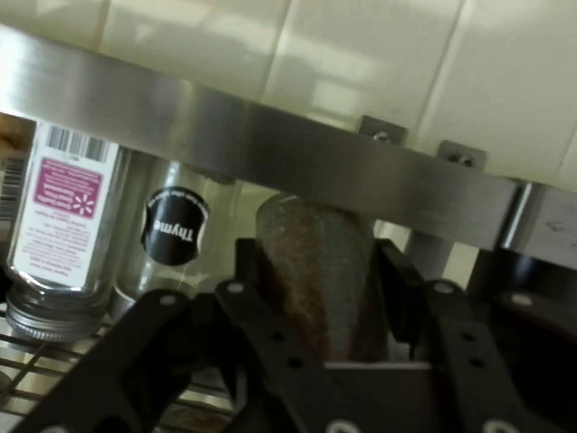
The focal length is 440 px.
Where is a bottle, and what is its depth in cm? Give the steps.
Location: (57, 269)
Edges: (14, 227), (108, 242)
Apparent size = √((108 - 14)² + (242 - 227)²) = 95 px
True size ≈ 3.7 cm
Depth = focal length × true size / apparent size = 440 × 3.7 / 95 = 17.1 cm
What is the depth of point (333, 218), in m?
0.147
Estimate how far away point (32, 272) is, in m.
0.178
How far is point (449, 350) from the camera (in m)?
0.091
